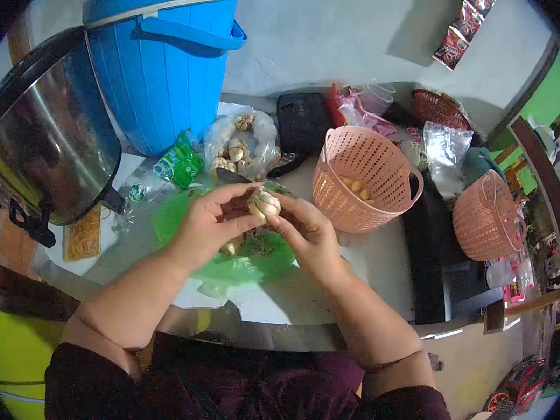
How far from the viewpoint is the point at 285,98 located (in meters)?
0.473

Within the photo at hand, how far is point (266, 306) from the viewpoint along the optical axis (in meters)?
0.308

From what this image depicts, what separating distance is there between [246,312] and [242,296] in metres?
0.025

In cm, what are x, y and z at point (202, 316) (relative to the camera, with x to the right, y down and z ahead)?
(-12.1, 16.4, 28.9)

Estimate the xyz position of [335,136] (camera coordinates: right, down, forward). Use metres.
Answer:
(0.101, -0.135, 0.369)

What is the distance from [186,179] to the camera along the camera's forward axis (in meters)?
0.374

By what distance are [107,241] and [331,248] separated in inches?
15.16

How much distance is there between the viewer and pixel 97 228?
0.282m

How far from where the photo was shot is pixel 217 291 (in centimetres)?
30.7

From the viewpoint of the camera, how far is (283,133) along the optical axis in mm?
462

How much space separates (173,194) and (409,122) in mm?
540

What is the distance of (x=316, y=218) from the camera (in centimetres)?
27.0

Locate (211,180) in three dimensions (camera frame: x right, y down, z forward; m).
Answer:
(-0.120, -0.054, 0.367)

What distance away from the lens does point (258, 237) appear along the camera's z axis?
344 millimetres

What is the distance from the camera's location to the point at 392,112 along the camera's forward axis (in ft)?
1.391
